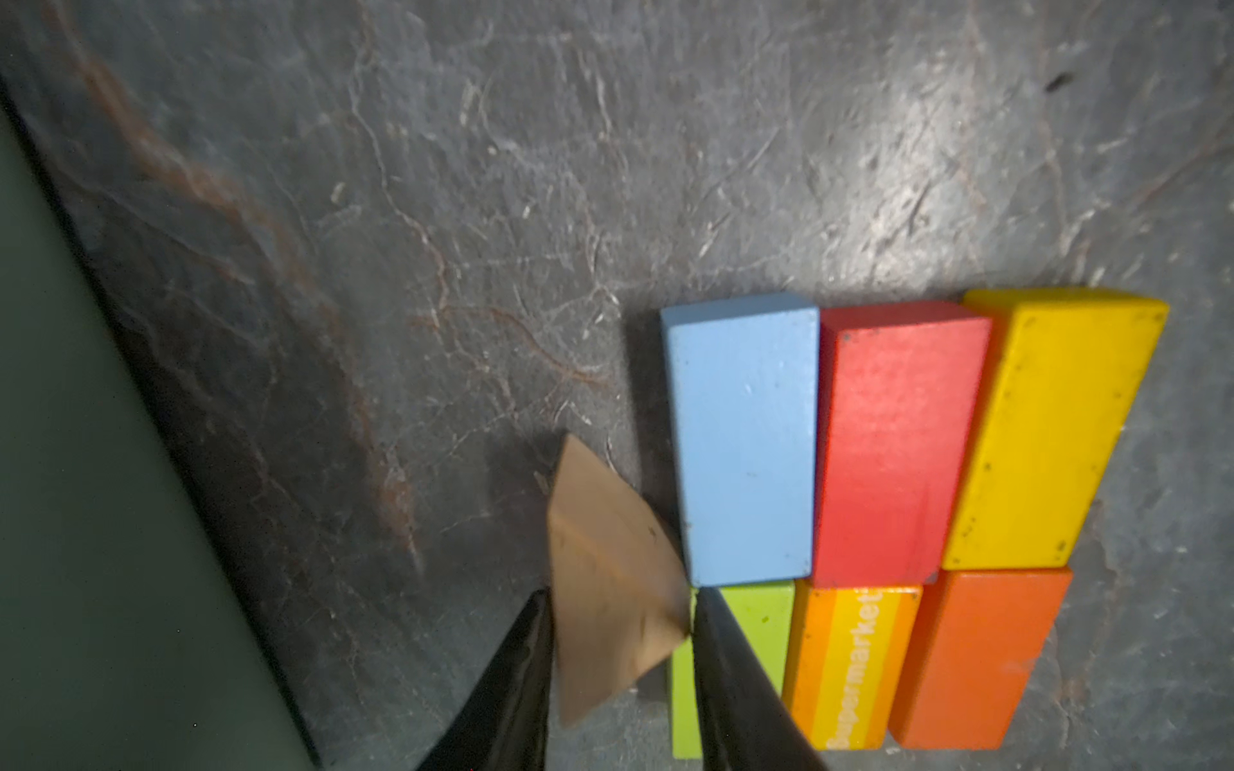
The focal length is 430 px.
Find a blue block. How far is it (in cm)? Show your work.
Pixel: (740, 432)
Edges: (675, 447), (816, 433)
Span in pixels = √((816 − 675)² + (447 − 433)²) = 142 px
Real span ≈ 2.9 cm
Distance from the camera = focal length × real span ÷ span in pixels = 430 × 2.9 ÷ 142 = 8.8 cm
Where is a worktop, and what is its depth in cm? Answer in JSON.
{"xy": [400, 200], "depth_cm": 8.7}
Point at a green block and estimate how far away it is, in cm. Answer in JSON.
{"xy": [761, 620], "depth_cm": 10.6}
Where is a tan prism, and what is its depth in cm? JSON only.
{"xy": [600, 534], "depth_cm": 9.2}
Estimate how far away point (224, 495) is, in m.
0.111
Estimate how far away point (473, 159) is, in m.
0.085
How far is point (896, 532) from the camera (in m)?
0.097
